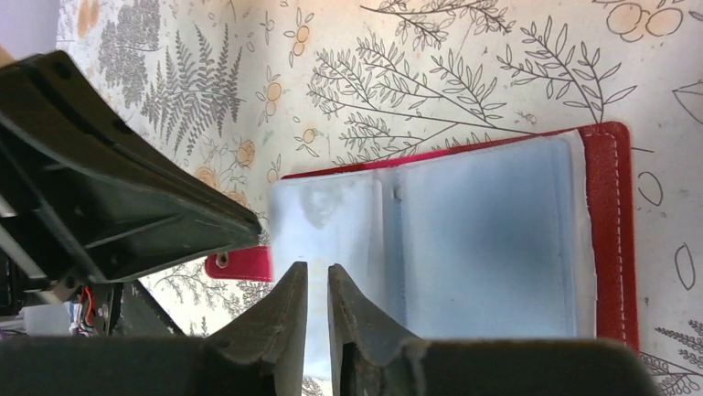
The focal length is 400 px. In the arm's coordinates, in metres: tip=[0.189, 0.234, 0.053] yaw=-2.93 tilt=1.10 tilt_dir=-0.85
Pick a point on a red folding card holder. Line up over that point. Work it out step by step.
Red folding card holder: at (243, 265)
Where the gripper would land: (374, 266)
Offset right in the picture ≈ -0.095 m
Offset up in the picture ≈ -0.004 m
Picture right, in the arm's axes = (cos(yaw), sin(yaw)) = (cos(-2.93), sin(-2.93)) = (-0.978, -0.210)
Picture up, in the arm's axes = (-sin(yaw), cos(yaw)) = (0.210, -0.978)
Move = offset right × picture right + offset up × picture up = -0.095 × (-0.978, -0.210) + (-0.004) × (0.210, -0.978) = (0.092, 0.024) m
New position = tip + move = (0.189, 0.234) + (0.092, 0.024) = (0.281, 0.258) m
Distance to move = √(0.092² + 0.024²) = 0.095 m
Already lined up (within 0.02 m)? 0.095 ≥ 0.02, so no
